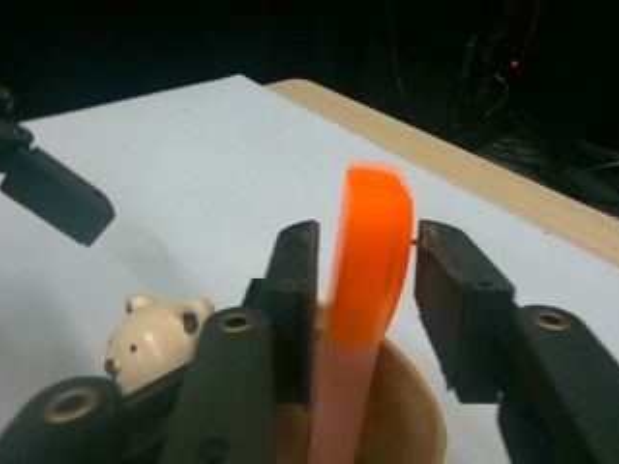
foreground pick, the spot at pixel (16, 300) vs the spot at pixel (20, 192): The spot at pixel (20, 192).
the spot at pixel (532, 60) vs the spot at pixel (14, 45) farther: The spot at pixel (532, 60).
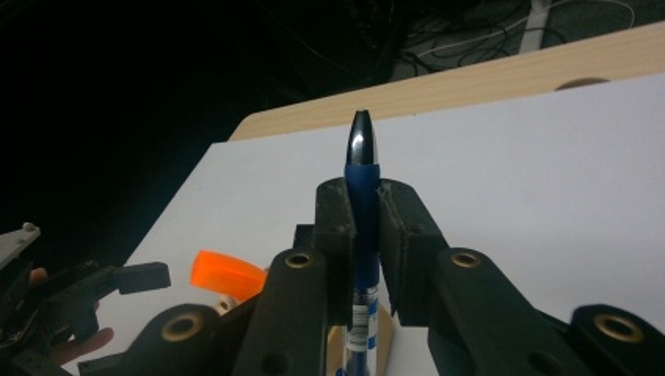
foreground pick, the spot at pixel (279, 146) vs the spot at pixel (432, 32): The spot at pixel (279, 146).
the spot at pixel (595, 35) vs the spot at pixel (621, 235) farther: The spot at pixel (595, 35).
